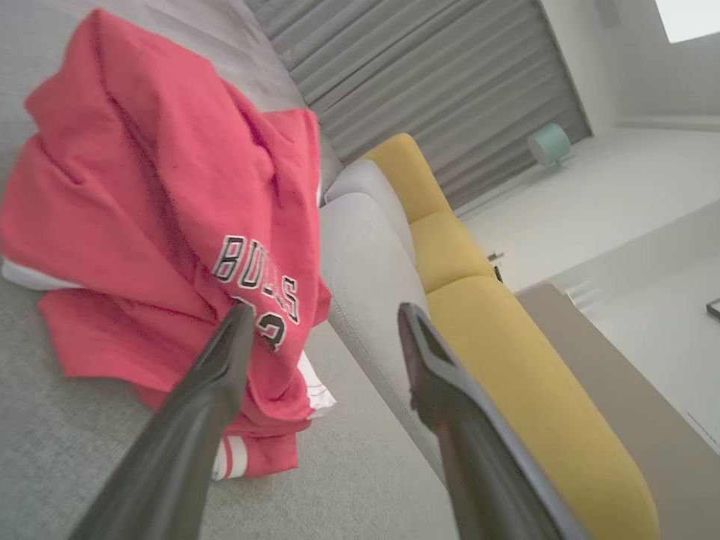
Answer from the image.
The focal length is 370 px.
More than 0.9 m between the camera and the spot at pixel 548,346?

Yes.

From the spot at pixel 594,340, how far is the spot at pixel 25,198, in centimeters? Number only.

171.7

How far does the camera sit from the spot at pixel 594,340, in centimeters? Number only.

147.2

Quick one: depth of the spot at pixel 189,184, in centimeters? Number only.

14.8

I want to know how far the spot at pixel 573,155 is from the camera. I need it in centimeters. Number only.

324.8

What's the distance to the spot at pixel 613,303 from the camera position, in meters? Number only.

1.925

